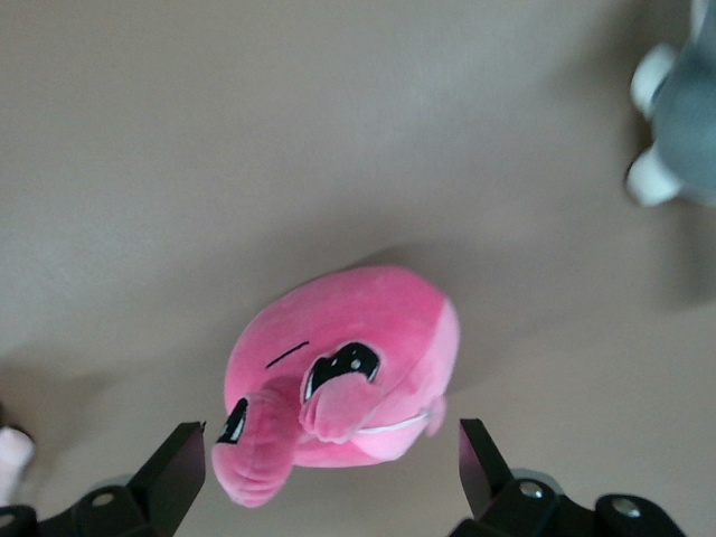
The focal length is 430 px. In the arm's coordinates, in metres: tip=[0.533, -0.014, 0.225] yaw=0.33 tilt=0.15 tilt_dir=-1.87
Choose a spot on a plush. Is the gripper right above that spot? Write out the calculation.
Plush: pixel (339, 371)
Where the gripper would land: (350, 351)
Error right in the image: about -0.004 m
Error up in the image: about -0.007 m
Image right, in the arm's axes = (cos(yaw), sin(yaw)) = (cos(0.33), sin(0.33)) = (0.946, 0.324)
Image up, in the arm's axes = (-sin(yaw), cos(yaw)) = (-0.324, 0.946)
Move = error right * image right + error up * image up = -0.004 * (0.946, 0.324) + (-0.007) * (-0.324, 0.946) = (-0.002, -0.008) m
Goal = tip + move = (0.533, -0.014) + (-0.002, -0.008) = (0.531, -0.022) m
Distance to move = sqrt((-0.002)^2 + (-0.008)^2) = 0.008 m
Lined up (within 0.02 m)? 0.008 < 0.02, so yes
